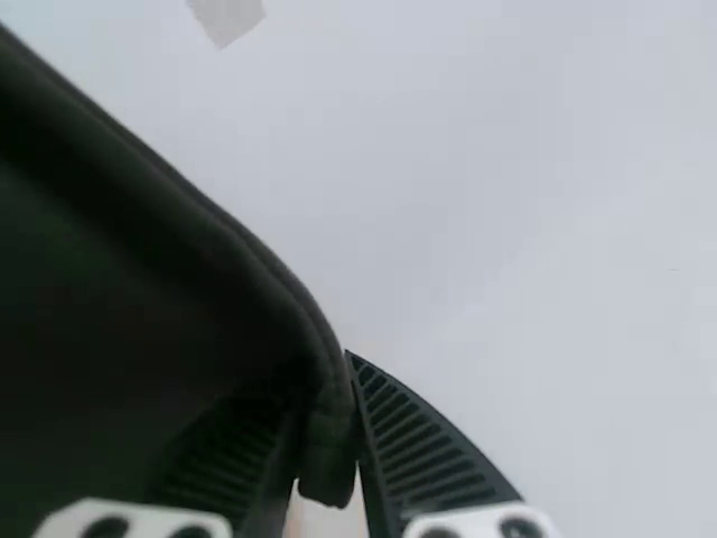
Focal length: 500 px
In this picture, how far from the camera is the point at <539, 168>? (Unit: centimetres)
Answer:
58.4
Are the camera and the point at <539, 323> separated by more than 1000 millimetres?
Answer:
no
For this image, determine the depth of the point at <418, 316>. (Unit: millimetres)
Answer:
735
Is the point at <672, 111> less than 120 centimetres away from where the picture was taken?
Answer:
yes
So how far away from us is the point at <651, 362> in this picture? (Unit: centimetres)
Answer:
59.9
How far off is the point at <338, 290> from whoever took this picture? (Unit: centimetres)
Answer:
70.7
